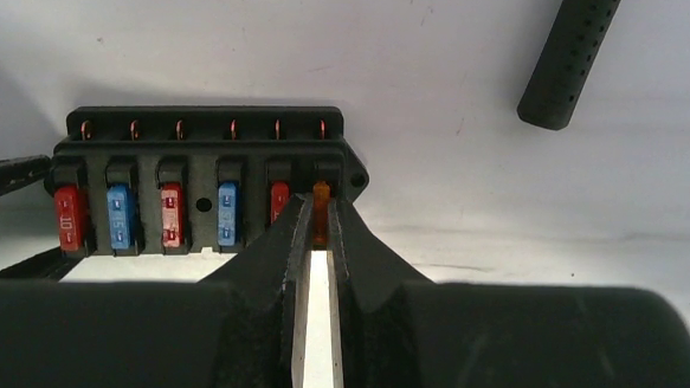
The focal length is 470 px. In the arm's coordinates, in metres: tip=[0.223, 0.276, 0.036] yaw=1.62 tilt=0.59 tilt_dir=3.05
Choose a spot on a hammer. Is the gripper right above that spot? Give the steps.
Hammer: at (591, 4)
Going straight down, the gripper lands at: (310, 204)
Gap right in the image ≈ 0.097 m
Gap up in the image ≈ 0.061 m
Image right, in the arm's axes = (cos(yaw), sin(yaw)) = (cos(1.62), sin(1.62)) = (-0.049, 0.999)
Image up, in the arm's axes = (-sin(yaw), cos(yaw)) = (-0.999, -0.049)
Move = gap right * image right + gap up * image up = 0.097 * (-0.049, 0.999) + 0.061 * (-0.999, -0.049) = (-0.066, 0.094) m
Goal = tip + move = (0.223, 0.276) + (-0.066, 0.094) = (0.157, 0.370) m
Length of the move = sqrt((-0.066)^2 + 0.094^2) = 0.115 m
Lined up (within 0.02 m)? 0.115 >= 0.02, so no
